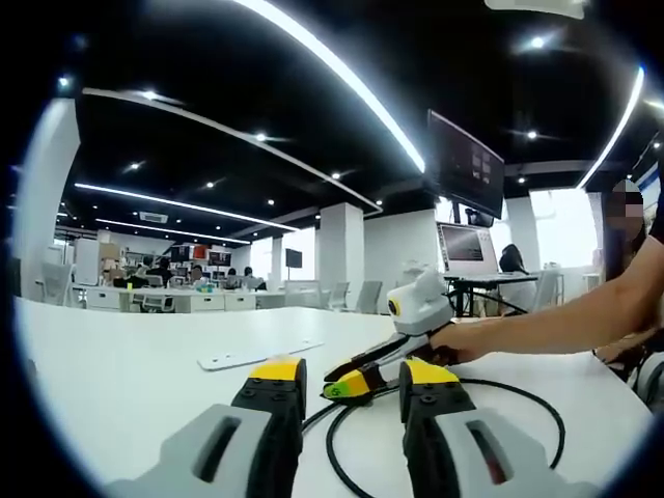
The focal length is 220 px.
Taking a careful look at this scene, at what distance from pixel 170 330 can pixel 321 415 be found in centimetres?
52.8

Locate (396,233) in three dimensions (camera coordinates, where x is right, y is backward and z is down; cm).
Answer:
(118.8, -545.7, -55.9)

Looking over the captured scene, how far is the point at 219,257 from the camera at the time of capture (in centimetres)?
468.8

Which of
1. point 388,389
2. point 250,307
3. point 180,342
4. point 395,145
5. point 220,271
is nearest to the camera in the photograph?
point 388,389

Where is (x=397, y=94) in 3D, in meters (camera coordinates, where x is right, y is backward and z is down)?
(0.550, -1.979, -1.850)

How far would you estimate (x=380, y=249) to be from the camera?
564.4 cm

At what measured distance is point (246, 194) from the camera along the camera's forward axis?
14.125 feet

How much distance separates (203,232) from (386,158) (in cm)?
553.6

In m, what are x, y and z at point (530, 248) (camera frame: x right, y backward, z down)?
(3.901, -3.546, -0.164)

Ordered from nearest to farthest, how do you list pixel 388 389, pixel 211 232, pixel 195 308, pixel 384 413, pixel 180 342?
pixel 384 413
pixel 388 389
pixel 180 342
pixel 195 308
pixel 211 232

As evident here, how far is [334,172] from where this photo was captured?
3750mm

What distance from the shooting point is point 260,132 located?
2524mm

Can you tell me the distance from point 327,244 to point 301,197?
1.198 m

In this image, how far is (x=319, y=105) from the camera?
217.8cm

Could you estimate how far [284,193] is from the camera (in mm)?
4431

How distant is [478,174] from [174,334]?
4.286ft

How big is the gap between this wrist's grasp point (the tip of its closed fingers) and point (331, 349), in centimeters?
36.1

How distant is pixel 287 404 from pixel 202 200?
5566mm

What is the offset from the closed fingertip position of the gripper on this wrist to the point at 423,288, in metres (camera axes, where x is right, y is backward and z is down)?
(0.094, -0.135, -0.010)

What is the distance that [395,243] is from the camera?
5.435 meters

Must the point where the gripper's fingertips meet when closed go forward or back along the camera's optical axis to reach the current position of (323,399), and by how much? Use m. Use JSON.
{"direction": "forward", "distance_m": 0.104}

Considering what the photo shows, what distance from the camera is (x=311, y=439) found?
147 mm

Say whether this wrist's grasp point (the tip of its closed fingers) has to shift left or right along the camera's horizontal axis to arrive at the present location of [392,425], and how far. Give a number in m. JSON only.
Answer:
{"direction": "right", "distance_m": 0.046}

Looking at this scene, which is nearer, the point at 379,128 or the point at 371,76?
the point at 371,76

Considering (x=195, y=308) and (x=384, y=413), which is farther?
(x=195, y=308)

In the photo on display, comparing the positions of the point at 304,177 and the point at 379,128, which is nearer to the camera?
the point at 379,128

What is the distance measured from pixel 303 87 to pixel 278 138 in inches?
39.42
